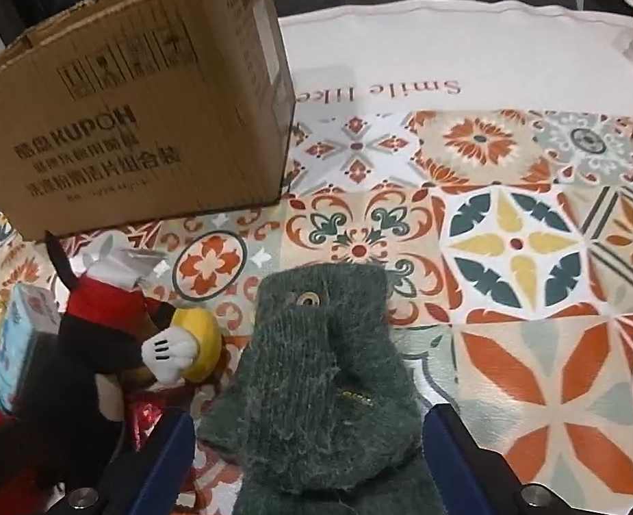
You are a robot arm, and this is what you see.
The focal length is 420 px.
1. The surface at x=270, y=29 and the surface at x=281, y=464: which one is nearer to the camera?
the surface at x=281, y=464
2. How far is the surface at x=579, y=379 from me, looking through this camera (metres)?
0.166 meters
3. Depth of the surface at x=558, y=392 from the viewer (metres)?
0.165 meters
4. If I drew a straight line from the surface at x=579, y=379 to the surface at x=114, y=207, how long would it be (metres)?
0.304 meters
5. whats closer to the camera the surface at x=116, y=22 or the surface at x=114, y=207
the surface at x=116, y=22
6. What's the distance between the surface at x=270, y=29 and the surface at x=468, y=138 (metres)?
0.163 meters
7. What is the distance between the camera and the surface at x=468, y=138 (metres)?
0.284 meters
